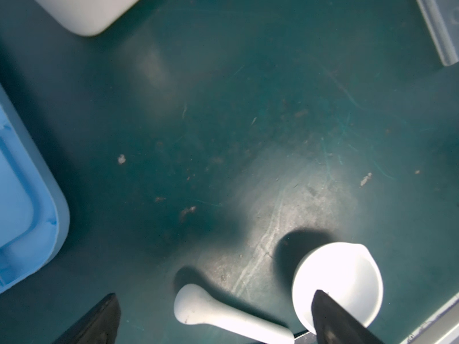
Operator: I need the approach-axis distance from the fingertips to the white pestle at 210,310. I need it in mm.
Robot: about 26 millimetres
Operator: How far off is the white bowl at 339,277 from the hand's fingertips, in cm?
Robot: about 10.4 centimetres
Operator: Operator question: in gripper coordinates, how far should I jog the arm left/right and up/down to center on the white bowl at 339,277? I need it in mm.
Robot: right by 93 millimetres; down by 30 millimetres
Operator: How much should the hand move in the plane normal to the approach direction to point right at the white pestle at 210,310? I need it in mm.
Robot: left by 1 millimetre, down by 47 millimetres
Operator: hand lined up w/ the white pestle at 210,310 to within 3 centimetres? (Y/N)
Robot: N
